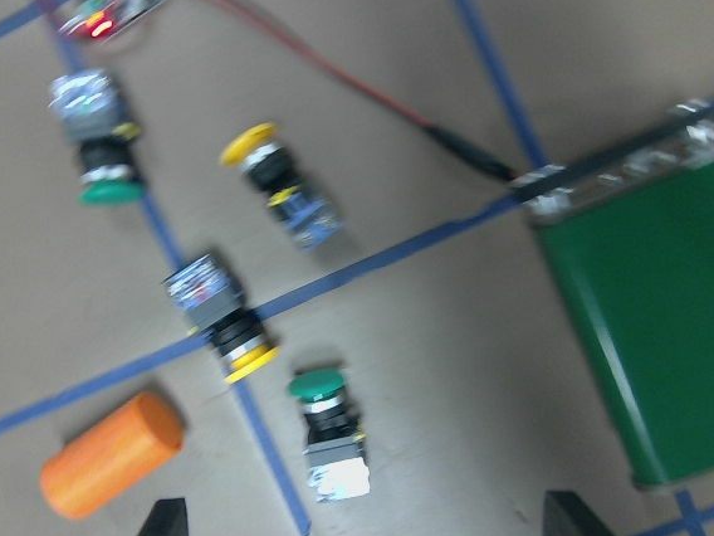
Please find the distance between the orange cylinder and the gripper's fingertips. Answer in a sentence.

Distance is 22.7 cm.

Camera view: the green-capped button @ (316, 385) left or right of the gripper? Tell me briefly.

Left!

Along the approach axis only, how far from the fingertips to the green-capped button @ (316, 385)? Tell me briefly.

The green-capped button @ (316, 385): 19.8 cm.

